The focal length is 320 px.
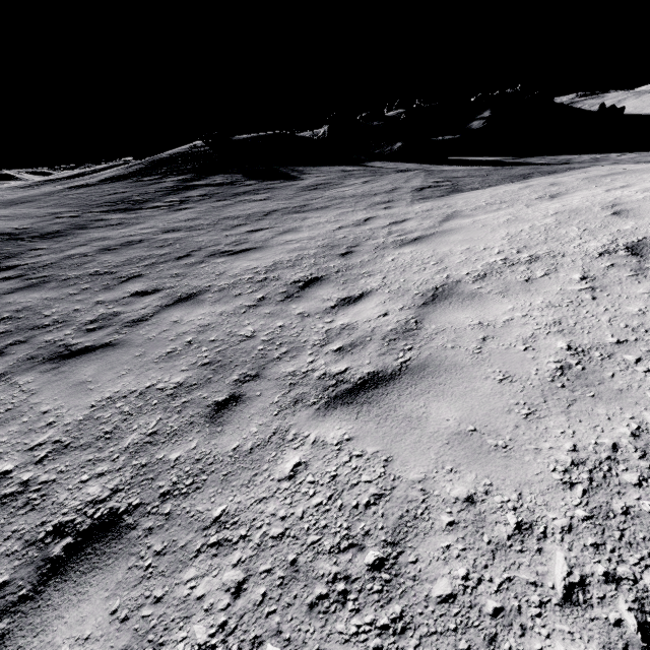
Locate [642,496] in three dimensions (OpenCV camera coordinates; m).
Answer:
(1.64, 0.88, 1.68)

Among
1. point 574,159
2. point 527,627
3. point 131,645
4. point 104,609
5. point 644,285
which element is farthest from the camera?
point 574,159

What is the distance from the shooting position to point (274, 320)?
176 inches

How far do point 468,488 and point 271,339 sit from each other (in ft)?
8.95

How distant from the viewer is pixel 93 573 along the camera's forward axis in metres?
2.03

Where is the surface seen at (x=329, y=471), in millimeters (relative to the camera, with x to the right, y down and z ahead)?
(32, 1030, 2281)

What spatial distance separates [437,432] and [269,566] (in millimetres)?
1355

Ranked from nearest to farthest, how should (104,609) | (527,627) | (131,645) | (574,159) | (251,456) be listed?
1. (527,627)
2. (131,645)
3. (104,609)
4. (251,456)
5. (574,159)

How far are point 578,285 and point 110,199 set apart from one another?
60.8 ft

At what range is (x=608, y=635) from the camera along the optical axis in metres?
1.31

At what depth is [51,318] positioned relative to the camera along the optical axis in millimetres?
5547

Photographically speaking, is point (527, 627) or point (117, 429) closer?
point (527, 627)

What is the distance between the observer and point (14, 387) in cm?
396

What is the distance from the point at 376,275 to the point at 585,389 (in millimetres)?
3284

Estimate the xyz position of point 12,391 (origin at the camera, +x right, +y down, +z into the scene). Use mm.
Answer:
(-3739, 796, 3891)

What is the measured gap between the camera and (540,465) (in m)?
1.94

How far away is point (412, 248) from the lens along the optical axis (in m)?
5.79

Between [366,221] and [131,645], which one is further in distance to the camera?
[366,221]

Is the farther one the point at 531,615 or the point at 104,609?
the point at 104,609

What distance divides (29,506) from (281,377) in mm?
2202

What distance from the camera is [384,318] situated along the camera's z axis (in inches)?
154

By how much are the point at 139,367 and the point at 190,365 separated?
0.68 meters

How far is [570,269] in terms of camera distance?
3703 millimetres
